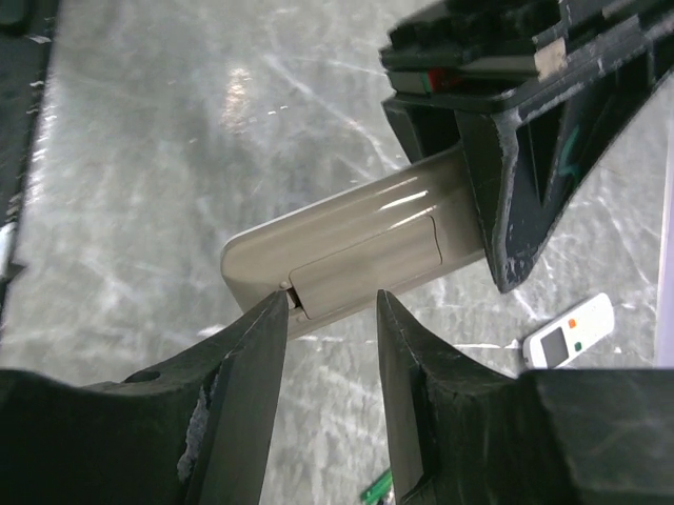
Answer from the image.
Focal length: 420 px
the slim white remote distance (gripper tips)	15.2 inches
